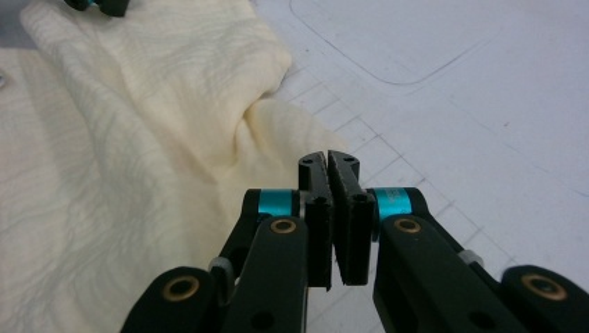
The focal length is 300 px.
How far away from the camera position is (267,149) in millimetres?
187

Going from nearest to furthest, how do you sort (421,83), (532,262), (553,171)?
(532,262)
(553,171)
(421,83)

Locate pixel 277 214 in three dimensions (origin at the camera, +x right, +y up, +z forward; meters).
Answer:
(-0.005, -0.013, 0.081)

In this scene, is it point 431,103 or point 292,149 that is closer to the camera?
point 292,149

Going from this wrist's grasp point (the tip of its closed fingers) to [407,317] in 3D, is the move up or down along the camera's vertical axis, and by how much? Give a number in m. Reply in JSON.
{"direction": "down", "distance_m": 0.024}

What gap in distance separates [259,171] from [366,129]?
0.07 meters

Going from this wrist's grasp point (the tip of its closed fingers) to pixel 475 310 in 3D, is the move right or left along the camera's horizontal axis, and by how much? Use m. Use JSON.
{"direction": "right", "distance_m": 0.019}

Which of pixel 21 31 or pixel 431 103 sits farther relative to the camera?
pixel 21 31

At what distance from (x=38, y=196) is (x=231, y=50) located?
158 millimetres

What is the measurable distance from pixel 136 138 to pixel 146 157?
16mm

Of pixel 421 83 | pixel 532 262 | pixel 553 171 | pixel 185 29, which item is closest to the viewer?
pixel 532 262

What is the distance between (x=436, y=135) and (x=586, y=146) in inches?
3.56

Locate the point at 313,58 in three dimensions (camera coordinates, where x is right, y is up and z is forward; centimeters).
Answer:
(1.5, 8.2, 23.2)

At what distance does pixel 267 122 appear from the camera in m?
0.19

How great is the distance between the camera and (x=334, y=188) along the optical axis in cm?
9.7

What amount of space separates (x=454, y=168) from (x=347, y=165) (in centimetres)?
11.6

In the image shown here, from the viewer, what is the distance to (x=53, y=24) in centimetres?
23.0

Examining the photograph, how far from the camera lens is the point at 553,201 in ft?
0.56

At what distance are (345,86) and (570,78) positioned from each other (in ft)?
0.53

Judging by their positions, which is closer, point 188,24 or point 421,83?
point 421,83

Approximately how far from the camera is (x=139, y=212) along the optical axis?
16.5 centimetres

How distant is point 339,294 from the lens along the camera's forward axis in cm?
14.9

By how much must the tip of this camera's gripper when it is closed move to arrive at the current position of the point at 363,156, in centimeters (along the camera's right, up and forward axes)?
(3.4, 1.3, 7.6)

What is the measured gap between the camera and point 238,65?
0.703 feet

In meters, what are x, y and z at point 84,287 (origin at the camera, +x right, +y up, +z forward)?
(-0.109, -0.063, 0.155)

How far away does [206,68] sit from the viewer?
0.714 feet

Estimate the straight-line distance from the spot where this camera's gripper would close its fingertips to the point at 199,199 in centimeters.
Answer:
8.9
